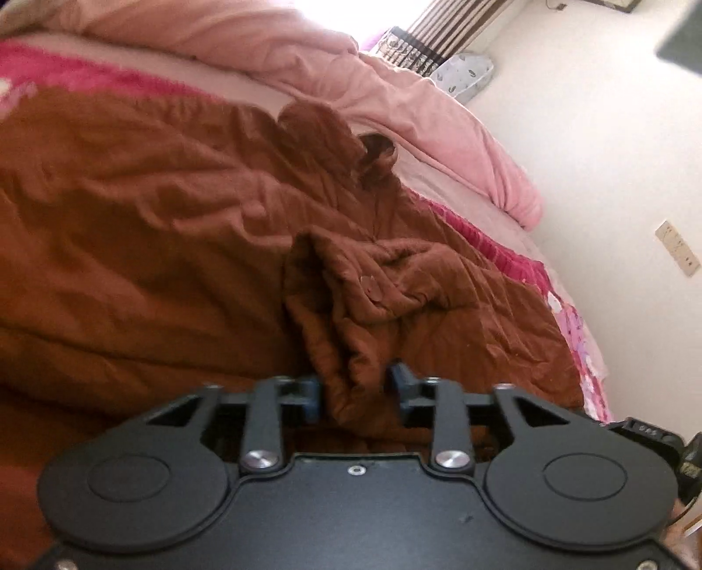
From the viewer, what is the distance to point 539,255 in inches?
33.46

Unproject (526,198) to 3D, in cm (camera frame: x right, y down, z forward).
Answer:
(51.0, -26.2, 86.9)

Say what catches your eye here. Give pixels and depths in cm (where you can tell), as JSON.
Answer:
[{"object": "rolled pink quilt", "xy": [395, 92], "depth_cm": 67.3}, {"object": "socket", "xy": [678, 248]}, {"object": "large brown garment", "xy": [145, 228], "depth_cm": 13.2}]

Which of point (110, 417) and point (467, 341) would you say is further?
point (467, 341)

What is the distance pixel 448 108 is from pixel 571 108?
1.253 metres

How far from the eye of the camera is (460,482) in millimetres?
52

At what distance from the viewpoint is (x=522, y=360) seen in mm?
280

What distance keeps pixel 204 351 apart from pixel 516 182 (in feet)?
3.095

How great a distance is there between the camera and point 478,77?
1.878m

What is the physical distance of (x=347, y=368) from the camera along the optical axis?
0.137 m

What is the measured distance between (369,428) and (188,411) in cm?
8.4

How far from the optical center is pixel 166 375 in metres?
0.108

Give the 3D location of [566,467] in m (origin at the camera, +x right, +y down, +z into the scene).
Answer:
(0.043, 0.038, 0.050)

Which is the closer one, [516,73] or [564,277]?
[564,277]

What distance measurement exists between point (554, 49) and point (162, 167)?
7.997 feet

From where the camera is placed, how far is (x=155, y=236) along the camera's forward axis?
0.440ft

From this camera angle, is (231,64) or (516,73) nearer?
(231,64)

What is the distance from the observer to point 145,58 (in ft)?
1.106
